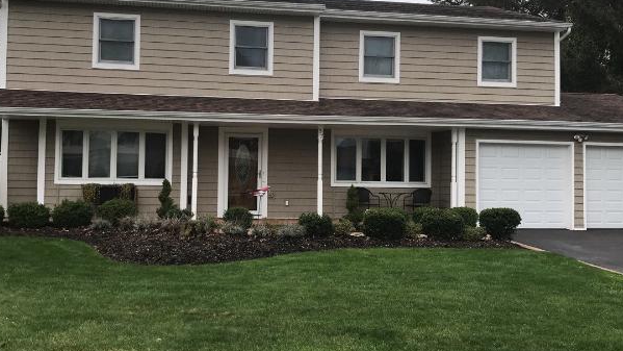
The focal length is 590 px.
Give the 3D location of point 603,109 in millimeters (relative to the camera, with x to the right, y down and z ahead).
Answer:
(7891, -1773, 16371)

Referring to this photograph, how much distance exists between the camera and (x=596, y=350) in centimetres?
542

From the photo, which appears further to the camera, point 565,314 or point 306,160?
point 306,160

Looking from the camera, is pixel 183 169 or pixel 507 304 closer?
pixel 507 304

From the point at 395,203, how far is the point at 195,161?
529 cm

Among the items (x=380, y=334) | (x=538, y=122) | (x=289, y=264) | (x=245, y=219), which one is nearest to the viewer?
(x=380, y=334)

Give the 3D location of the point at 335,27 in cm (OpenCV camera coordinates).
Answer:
(61, -383, 1537)

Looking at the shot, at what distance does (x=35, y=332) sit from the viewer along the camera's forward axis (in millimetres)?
5380

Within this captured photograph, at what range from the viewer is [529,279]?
837cm

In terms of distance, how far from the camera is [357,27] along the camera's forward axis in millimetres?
15488

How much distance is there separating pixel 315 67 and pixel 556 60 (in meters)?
6.81

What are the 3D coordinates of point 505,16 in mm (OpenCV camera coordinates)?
(5398, -4427, 16710)

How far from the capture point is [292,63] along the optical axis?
14796mm

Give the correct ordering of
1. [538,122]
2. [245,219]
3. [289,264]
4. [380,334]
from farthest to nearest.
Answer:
[538,122]
[245,219]
[289,264]
[380,334]

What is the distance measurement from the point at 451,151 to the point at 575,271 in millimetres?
5852

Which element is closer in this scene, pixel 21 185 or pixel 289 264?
pixel 289 264

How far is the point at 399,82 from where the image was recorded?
15.7m

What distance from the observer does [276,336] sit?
551 centimetres

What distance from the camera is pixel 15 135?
1329 centimetres

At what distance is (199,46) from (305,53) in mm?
2634

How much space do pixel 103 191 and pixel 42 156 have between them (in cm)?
158

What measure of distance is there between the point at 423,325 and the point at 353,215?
7.42 metres

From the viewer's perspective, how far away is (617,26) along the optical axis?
2455 centimetres
